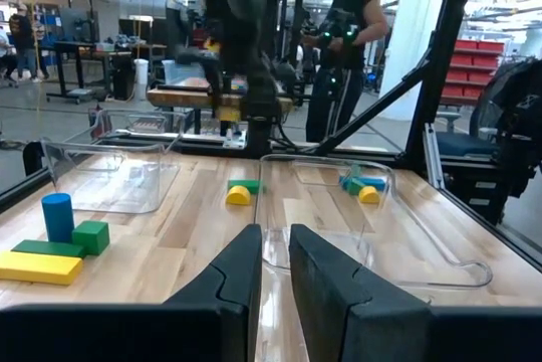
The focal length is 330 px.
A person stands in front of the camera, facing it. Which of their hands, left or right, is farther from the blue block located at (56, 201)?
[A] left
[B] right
A
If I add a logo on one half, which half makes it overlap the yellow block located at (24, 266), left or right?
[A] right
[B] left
B
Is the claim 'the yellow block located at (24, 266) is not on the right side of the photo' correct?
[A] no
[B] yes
B
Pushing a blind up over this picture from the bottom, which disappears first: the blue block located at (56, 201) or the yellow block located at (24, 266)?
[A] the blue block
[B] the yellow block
B
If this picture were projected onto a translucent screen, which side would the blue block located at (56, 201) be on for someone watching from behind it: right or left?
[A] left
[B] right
B
